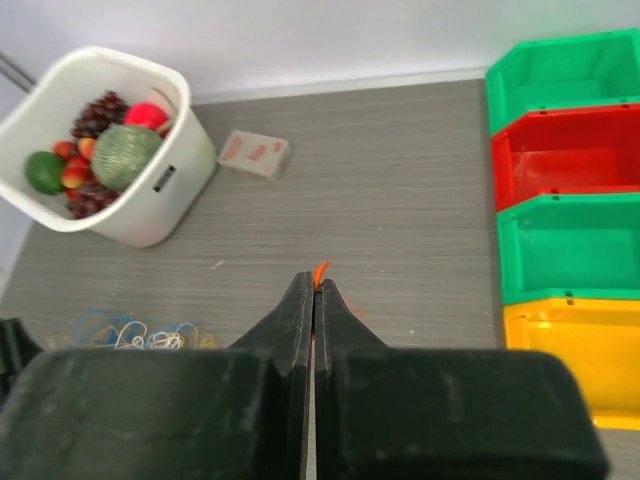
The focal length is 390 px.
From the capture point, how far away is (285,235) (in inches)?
23.74

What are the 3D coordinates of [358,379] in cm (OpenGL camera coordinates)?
(0.3, -1.2, -3.4)

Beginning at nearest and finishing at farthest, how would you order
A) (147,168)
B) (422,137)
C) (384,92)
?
(147,168)
(422,137)
(384,92)

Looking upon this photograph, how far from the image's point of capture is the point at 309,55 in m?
0.668

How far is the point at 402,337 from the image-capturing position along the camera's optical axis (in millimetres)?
503

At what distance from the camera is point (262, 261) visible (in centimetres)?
59.5

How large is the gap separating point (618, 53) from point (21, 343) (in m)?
0.786

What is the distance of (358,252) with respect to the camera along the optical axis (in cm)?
56.3

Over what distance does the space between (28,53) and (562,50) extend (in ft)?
3.032

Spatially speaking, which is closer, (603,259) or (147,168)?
(603,259)

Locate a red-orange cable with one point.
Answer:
(320,270)

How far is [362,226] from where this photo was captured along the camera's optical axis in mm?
577

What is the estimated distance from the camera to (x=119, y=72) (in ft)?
2.227

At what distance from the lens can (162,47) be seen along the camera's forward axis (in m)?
0.689

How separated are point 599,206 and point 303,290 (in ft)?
1.488

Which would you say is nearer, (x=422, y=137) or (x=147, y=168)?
(x=147, y=168)

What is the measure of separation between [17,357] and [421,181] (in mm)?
525

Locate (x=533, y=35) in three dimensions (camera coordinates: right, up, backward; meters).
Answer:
(0.319, 0.308, -0.584)
